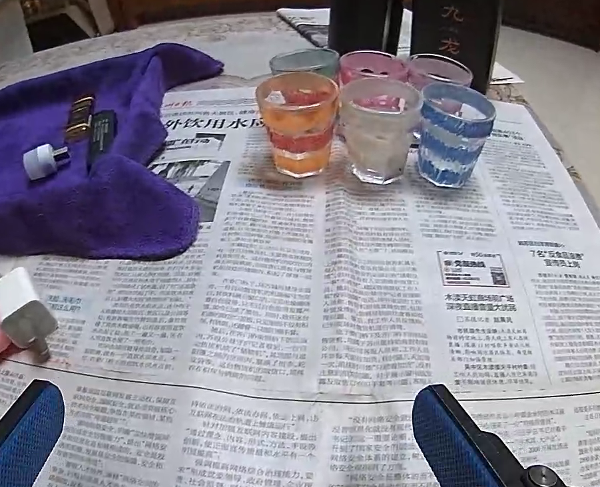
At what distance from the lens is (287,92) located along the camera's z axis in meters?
0.237

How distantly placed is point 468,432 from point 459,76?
0.243 metres

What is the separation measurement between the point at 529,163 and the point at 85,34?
2228 mm

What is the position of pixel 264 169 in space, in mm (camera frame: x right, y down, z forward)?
(-22, -47, 260)

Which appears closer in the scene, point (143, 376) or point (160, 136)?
point (143, 376)

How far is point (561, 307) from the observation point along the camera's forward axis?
0.186 metres

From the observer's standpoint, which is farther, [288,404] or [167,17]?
[167,17]

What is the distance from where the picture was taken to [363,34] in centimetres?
34.9

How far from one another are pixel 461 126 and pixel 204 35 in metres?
0.377

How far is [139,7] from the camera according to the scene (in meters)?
1.777

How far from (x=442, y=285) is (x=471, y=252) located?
0.101 ft

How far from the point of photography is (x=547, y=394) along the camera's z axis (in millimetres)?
154

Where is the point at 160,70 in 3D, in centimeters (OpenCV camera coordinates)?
(-11.4, -15.1, 31.6)

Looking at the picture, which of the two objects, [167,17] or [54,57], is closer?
[54,57]

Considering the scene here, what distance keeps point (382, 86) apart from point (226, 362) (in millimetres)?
180

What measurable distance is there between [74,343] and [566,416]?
23.5 cm

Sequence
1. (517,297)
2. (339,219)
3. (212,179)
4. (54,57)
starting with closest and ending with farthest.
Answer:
(517,297)
(339,219)
(212,179)
(54,57)

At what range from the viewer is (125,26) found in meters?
1.849

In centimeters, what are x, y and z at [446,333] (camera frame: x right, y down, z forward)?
(6.8, 4.0, 17.8)

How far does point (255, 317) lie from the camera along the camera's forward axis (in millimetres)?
185

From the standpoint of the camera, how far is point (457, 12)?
298 mm

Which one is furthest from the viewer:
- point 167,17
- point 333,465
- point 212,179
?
point 167,17

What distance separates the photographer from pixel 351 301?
0.623ft
